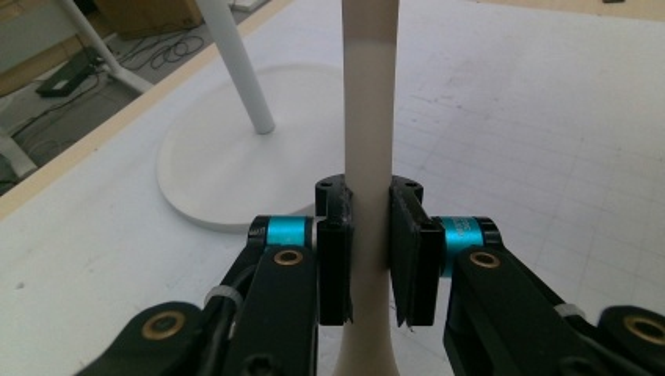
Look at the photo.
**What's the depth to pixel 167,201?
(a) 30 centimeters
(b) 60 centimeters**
a

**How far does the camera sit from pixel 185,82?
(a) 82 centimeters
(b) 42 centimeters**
b

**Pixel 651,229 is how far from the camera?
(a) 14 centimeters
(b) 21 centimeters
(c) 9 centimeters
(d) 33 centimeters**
b

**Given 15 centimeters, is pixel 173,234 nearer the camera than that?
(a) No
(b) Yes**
a

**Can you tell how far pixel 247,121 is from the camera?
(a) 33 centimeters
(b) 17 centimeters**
a

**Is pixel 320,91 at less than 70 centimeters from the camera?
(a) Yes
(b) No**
a

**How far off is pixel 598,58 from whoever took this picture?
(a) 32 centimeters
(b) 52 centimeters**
a

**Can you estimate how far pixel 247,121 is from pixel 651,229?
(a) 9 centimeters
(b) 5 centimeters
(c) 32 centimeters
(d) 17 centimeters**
c

